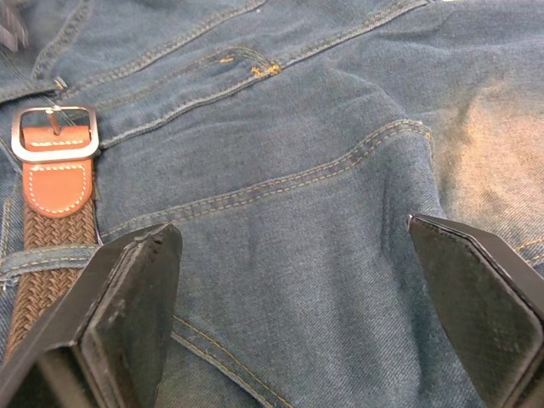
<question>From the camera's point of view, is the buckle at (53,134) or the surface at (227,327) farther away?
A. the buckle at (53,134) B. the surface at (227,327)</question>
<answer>A. the buckle at (53,134)</answer>
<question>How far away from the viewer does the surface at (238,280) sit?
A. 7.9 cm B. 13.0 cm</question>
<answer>B. 13.0 cm</answer>
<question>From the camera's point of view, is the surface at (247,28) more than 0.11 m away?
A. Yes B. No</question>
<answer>A. Yes</answer>
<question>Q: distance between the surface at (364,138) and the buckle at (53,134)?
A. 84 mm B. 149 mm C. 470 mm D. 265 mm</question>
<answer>B. 149 mm</answer>
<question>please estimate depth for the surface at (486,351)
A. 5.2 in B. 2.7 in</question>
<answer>B. 2.7 in</answer>
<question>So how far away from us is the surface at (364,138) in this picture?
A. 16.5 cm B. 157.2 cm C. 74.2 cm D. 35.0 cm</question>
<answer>A. 16.5 cm</answer>
